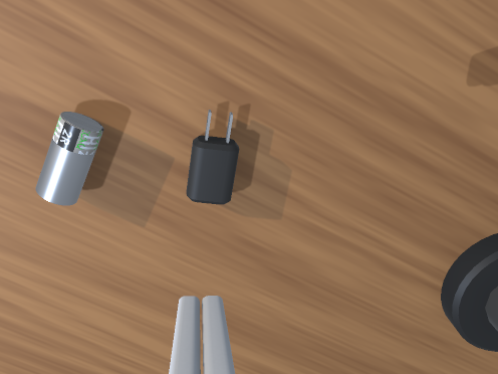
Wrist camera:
Distance from the fingertips to the battery seen at 68,158: 15.6 centimeters.
Relative to the camera, the charger seen at 212,167 sits at a depth of 30.8 centimeters.
The TCP must translate sideways to align with the charger seen at 212,167, by 0.8 centimeters to the right.
The separation between the fingertips and pixel 27,23 measures 20.3 centimeters.
Aligning the TCP with pixel 69,202 requires a shift to the left.
The forward offset of pixel 69,202 from the gripper's fingertips along the tool axis is 14.1 centimeters.
